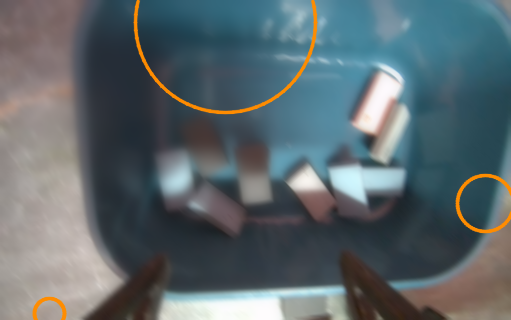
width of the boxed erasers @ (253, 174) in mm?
That'd be about 24 mm.
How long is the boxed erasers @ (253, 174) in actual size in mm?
It's about 45 mm long.
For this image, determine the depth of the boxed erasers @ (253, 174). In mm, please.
About 140 mm from the camera.
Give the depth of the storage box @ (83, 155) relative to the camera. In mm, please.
It's roughly 86 mm from the lens.
